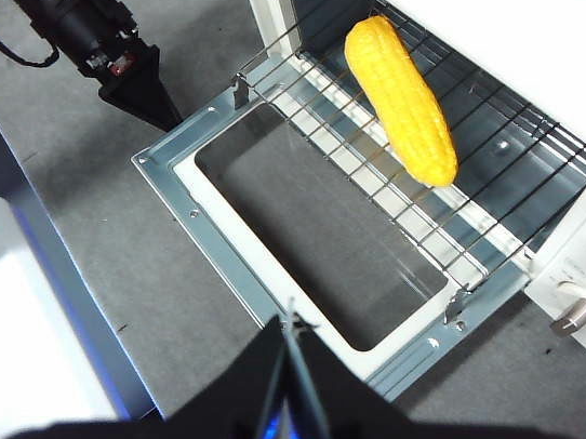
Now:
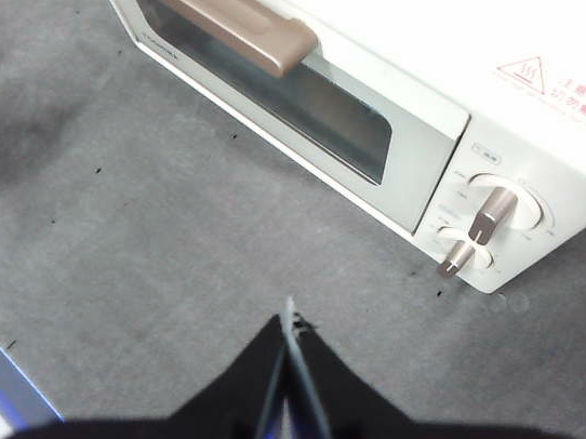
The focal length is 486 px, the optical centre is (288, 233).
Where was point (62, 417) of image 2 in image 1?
[156, 403]
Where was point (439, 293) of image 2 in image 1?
[548, 351]
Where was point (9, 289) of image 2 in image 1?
[127, 276]
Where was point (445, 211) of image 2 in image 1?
[572, 265]
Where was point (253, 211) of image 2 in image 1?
[359, 235]
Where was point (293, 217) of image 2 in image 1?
[399, 247]
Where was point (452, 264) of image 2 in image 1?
[571, 322]
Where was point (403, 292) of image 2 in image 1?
[509, 343]
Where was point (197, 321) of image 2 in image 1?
hidden
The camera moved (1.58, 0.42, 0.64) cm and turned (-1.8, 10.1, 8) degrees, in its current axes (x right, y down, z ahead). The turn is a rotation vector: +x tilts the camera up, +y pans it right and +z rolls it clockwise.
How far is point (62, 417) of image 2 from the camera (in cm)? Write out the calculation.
In image 1: (156, 403)
Lens distortion: small
Corrected for the turn = (156, 403) rotated by (1.8, -10.1, -8) degrees = (87, 420)
Disparity in x = 87 - 62 = 25 px
Pixels from centre = 87 - 288 = -201 px
Depth = (focal length * move right - pixels from centre * move ahead) / disparity = (486 * 1.58 - (-201) * 0.64) / 25 = (767.88 - (-128.64)) / 25 = 896.52 / 25 = 35.9 cm
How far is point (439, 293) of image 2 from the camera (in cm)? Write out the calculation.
In image 1: (548, 351)
Lens distortion: small
Corrected for the turn = (548, 351) rotated by (1.8, -10.1, -8) degrees = (457, 298)
Disparity in x = 457 - 439 = 18 px
Pixels from centre = 457 - 288 = 169 px
Depth = (focal length * move right - pixels from centre * move ahead) / disparity = (486 * 1.58 - 169 * 0.64) / 18 = (767.88 - 108.16) / 18 = 659.72 / 18 = 36.7 cm
